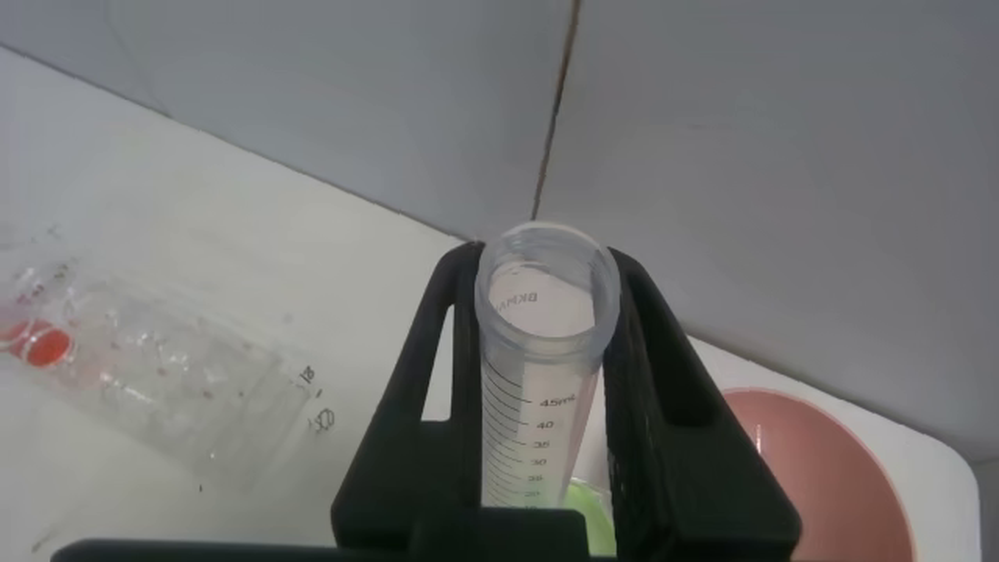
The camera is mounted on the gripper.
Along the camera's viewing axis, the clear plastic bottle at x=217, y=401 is 14.7 inches out.
